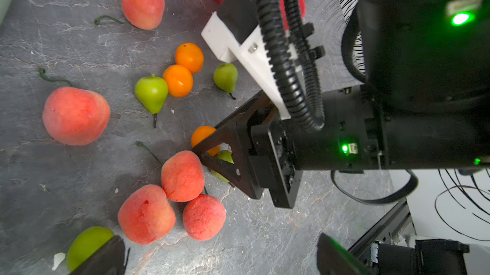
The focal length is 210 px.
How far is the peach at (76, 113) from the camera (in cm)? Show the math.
Physical size ~ 3.9 cm
Endpoints: (69, 144), (82, 89)
Apparent size = sqrt((82 - 69)**2 + (144 - 89)**2) = 57 px
Distance from the camera = focal length * physical size / apparent size = 210 * 3.9 / 57 = 14.4 cm
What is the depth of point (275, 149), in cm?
13.5
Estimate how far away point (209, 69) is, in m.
0.28
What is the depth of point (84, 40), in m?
0.19
